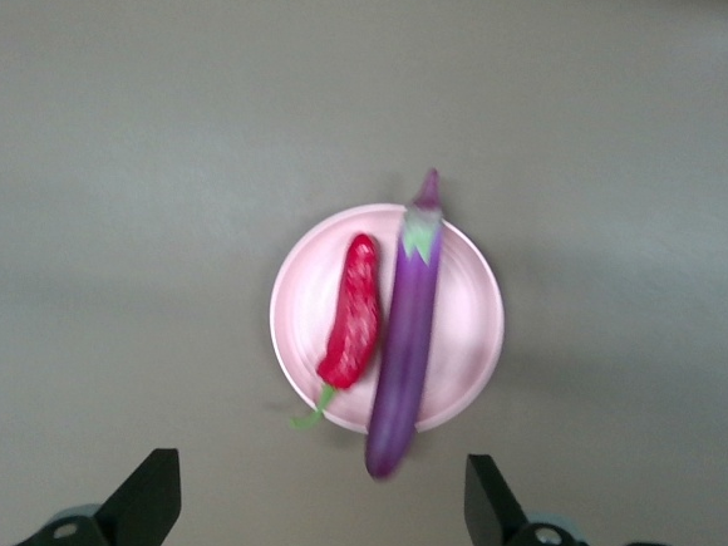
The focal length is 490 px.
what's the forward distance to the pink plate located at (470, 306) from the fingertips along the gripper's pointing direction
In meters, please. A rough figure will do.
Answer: Roughly 0.26 meters.
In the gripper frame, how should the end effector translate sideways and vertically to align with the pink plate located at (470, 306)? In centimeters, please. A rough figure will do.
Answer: It's 11 centimeters right and 3 centimeters up.
